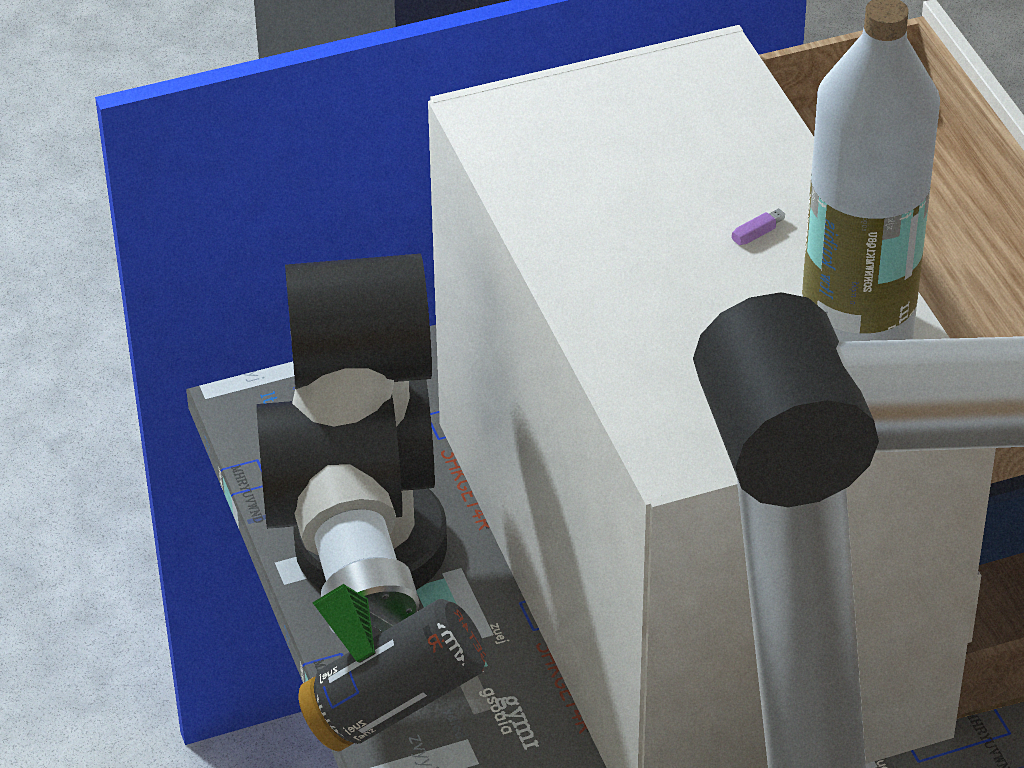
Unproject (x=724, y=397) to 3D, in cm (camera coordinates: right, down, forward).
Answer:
(13.6, 0.9, 195.6)

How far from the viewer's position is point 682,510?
2.240 metres

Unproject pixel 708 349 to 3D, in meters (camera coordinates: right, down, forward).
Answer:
(0.128, -0.022, 1.985)

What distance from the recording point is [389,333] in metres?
2.456

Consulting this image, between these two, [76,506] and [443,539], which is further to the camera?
[76,506]

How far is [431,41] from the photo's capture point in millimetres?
2964

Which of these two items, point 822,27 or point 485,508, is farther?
point 822,27

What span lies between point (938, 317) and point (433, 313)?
83.3cm

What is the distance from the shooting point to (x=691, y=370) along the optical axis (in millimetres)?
2328

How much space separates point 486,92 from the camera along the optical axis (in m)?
2.571

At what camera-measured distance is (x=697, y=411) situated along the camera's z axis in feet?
7.535

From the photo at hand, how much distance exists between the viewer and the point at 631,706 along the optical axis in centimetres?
241.3

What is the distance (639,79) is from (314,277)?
0.338 m

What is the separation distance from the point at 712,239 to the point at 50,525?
156.9 centimetres

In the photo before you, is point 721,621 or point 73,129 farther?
point 73,129

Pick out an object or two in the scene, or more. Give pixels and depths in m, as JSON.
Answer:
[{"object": "plug", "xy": [757, 227], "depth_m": 2.429}, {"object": "jar", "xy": [393, 676], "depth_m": 2.356}]

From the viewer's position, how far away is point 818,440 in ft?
6.362

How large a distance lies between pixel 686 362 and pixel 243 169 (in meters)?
0.789
